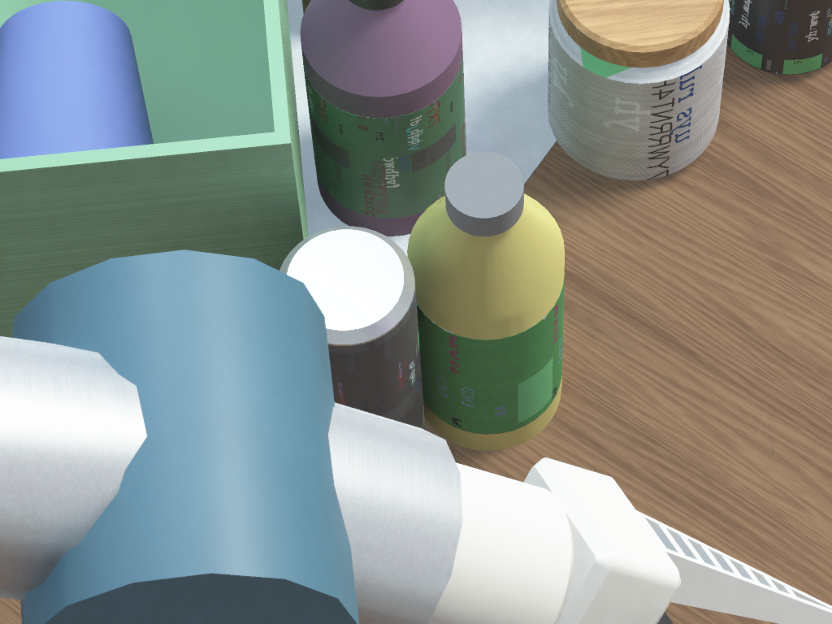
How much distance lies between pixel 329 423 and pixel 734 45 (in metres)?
0.55

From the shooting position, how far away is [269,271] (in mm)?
740

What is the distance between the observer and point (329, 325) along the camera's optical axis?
1035mm

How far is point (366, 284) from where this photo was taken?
3.423ft

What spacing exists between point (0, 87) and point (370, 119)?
0.17 metres

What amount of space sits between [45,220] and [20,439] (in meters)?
0.39

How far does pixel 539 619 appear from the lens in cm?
77.1

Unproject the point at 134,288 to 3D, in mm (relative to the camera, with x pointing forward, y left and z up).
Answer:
(724, 74, 6)

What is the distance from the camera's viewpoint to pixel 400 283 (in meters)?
1.04

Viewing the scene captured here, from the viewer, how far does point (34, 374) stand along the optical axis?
2.274 ft

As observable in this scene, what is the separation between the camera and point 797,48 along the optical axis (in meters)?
1.22

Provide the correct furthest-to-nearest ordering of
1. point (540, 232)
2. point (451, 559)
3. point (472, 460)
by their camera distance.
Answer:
point (472, 460) → point (540, 232) → point (451, 559)

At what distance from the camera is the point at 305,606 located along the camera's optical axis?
0.70m

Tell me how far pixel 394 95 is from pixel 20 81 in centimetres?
16.7

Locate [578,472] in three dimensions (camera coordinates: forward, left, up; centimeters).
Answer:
(81.2, -4.8, -4.8)

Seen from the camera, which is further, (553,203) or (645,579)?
(553,203)

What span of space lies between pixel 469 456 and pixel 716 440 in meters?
0.10

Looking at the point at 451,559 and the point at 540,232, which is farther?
the point at 540,232

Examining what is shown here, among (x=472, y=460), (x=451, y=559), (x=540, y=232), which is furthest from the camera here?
(x=472, y=460)

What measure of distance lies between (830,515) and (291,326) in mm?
455

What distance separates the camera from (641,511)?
1.14 metres

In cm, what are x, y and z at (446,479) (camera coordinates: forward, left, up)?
(75.3, -0.8, -4.6)
